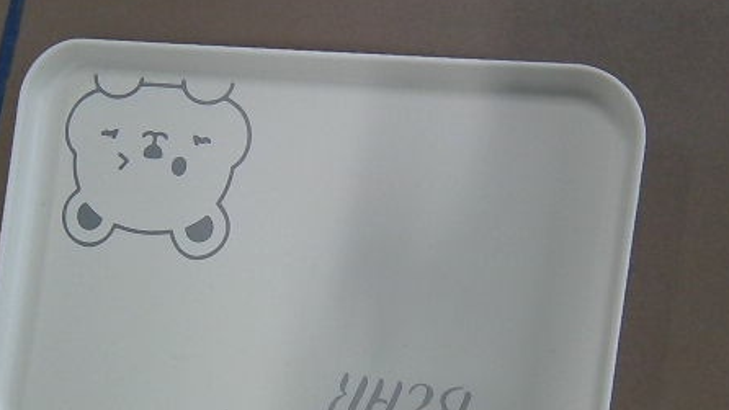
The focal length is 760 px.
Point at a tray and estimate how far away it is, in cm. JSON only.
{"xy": [309, 286], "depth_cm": 36.6}
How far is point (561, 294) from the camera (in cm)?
33.9
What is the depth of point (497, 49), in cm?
35.1
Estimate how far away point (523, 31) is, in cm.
34.8
